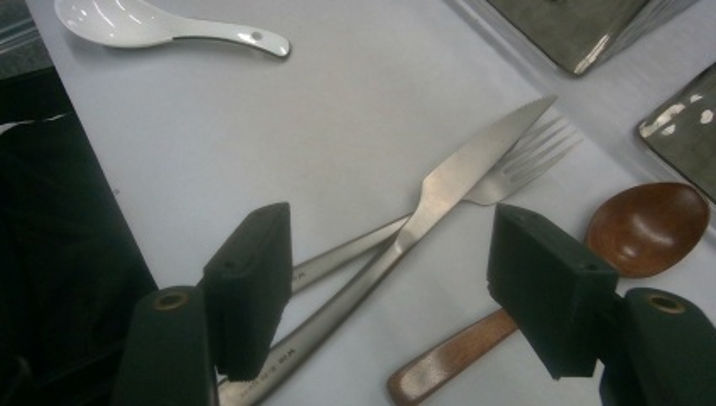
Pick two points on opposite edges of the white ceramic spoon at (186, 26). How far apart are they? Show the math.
True span: about 12.4 cm
Edge pixels: (60, 19), (273, 32)
Span in the image = sqrt((273 - 60)^2 + (32 - 19)^2) = 213 px
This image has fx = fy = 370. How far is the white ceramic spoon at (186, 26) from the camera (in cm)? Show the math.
Depth = focal length * true span / span in the image = 370 * 12.4 / 213 = 21.5 cm
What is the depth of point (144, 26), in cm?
22.3
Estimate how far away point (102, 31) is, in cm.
21.8
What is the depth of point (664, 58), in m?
0.240
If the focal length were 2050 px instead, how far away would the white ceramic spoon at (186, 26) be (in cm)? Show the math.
Depth = focal length * true span / span in the image = 2050 * 12.4 / 213 = 119.3 cm
